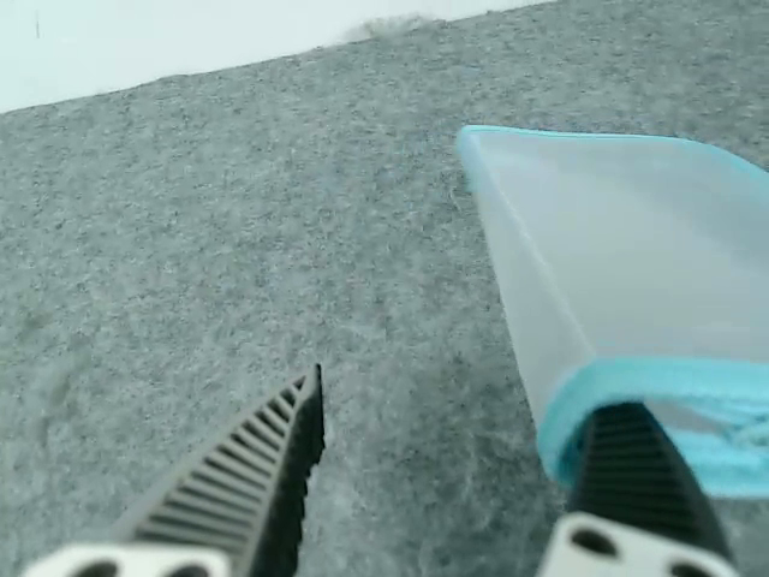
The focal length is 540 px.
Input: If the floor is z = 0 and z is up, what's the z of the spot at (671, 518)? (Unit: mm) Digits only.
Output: 131
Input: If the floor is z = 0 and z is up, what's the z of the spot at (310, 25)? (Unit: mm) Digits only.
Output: 16
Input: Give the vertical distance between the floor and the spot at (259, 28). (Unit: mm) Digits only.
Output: 20
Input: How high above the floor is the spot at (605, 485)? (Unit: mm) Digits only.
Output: 128
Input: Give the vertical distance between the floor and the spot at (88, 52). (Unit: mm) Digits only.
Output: 25
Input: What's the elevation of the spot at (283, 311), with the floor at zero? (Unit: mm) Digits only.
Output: 0
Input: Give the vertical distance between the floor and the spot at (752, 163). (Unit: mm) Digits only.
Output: 0
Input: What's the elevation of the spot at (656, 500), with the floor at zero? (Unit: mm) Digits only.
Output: 129
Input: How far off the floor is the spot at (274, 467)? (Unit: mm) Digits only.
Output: 125
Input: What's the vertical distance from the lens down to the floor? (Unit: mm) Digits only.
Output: 213
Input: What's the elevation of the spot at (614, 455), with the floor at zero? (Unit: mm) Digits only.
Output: 122
